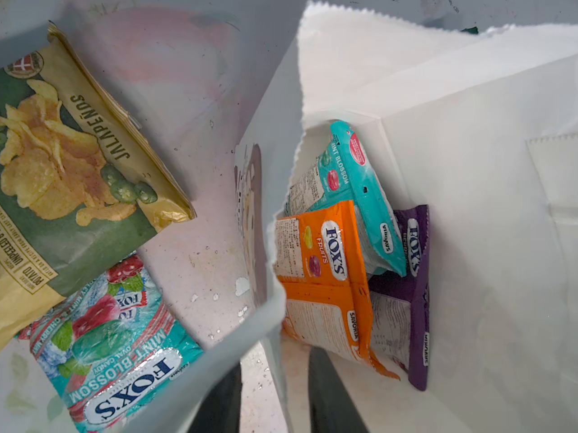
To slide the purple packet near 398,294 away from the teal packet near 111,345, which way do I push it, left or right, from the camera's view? Right.
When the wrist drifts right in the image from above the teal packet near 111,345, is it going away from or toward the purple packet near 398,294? Toward.
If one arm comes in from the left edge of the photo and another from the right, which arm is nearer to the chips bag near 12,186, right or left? Left.
